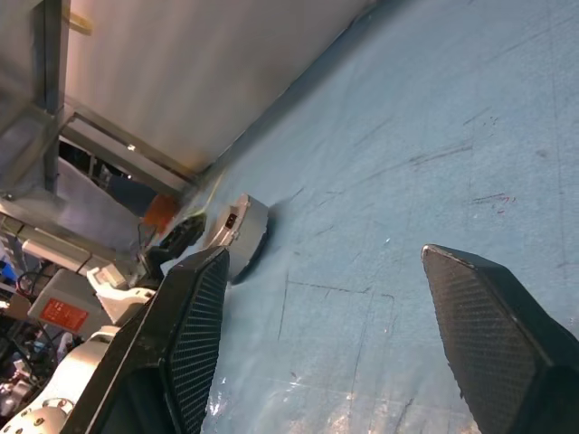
Query: how far away is the point at (381, 90) from the housing seen at (240, 231)
In cm, please. Tell me briefly.
Result: Around 18.6cm, point to point.
Query: how far away is the point at (396, 214) from the point at (231, 391)
In cm, please. Tell me briefly.
Result: Around 17.9cm, point to point.
Query: how far away is the point at (197, 382) from the point at (483, 341)
In cm, please. Tell me briefly.
Result: Around 6.0cm, point to point.
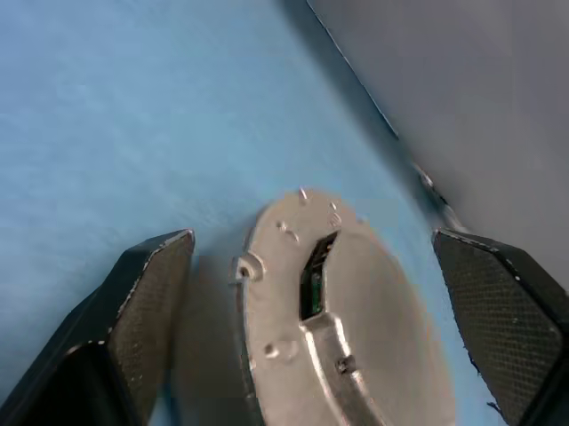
Query: how far away is the lid seen at (372, 301) from the point at (391, 138)
In cm, please. Tell me briefly.
Result: Around 34.1cm, point to point.
Query: how far away is the point at (337, 122) from the point at (69, 319)
In cm, please. Tell me briefly.
Result: Around 25.8cm, point to point.
Query: how far away is the point at (436, 160) from the point at (242, 101)
In cm, please. Tell me briefly.
Result: Around 30.9cm, point to point.
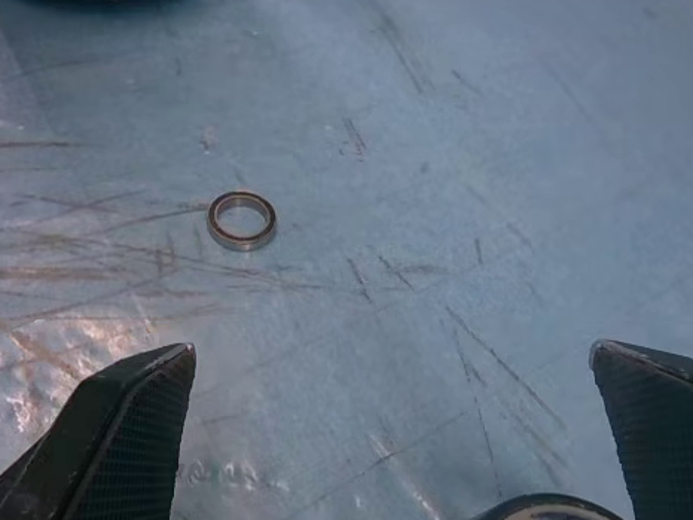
Query: how far away is the point at (189, 320) from the point at (658, 296)
In cm, please. Tell me briefly.
Result: Around 16.0cm, point to point.
Query: how far away is the point at (635, 425) from the point at (43, 116)
In cm, please. Tell me briefly.
Result: Around 18.5cm, point to point.
Query: how far away is the point at (409, 171) from the point at (94, 339)
In cm, please. Tell me briefly.
Result: Around 12.0cm, point to point.
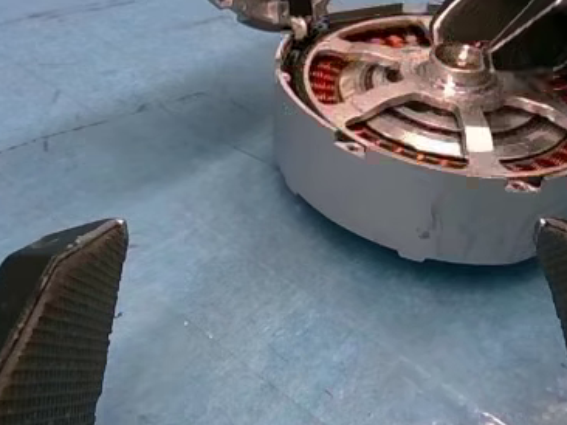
Query: how far away is the point at (428, 307) from the spoked rotor seen at (405, 103)
In cm, please. Tell me briefly.
Result: Around 5.1cm, point to point.
Query: how far away is the point at (157, 86) from the point at (553, 79)
In cm, please. Tell me briefly.
Result: Around 12.6cm, point to point.
Query: how far away is the point at (409, 301) from the point at (3, 388)
In cm, please. Tell me briefly.
Result: Around 9.7cm, point to point.
